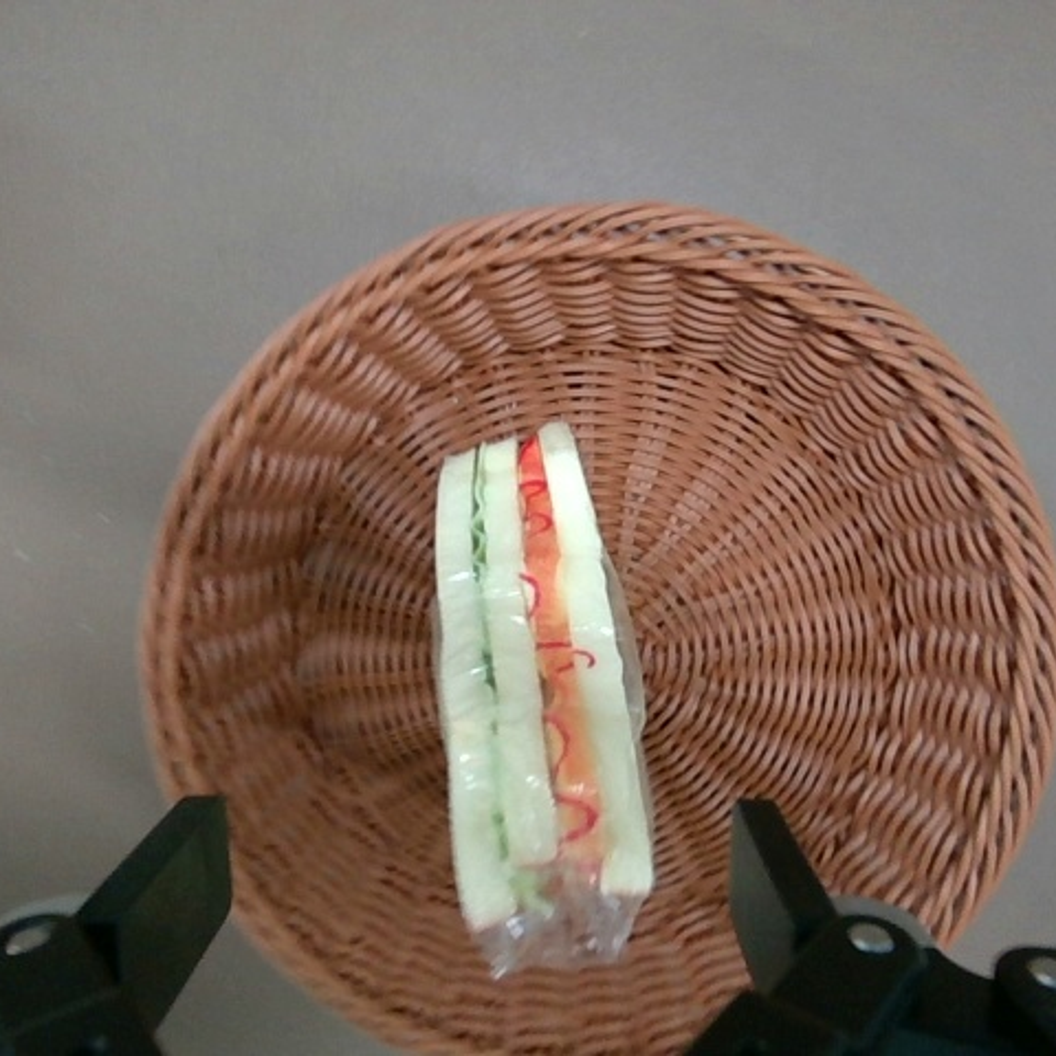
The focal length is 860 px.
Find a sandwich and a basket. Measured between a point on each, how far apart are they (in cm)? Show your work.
Sandwich: pixel (533, 702), depth ≈ 22.1 cm
Basket: pixel (876, 573), depth ≈ 30.5 cm
Offset in the image plane ≈ 12.5 cm
Depth offset = 30.5 - 22.1 = 8.4 cm
Distance = √(offset in the image plane² + depth offset²) = √(12.5² + 8.4²) = 15.1 cm
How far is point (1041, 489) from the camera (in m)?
0.31
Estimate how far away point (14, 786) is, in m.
0.34
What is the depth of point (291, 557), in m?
0.31
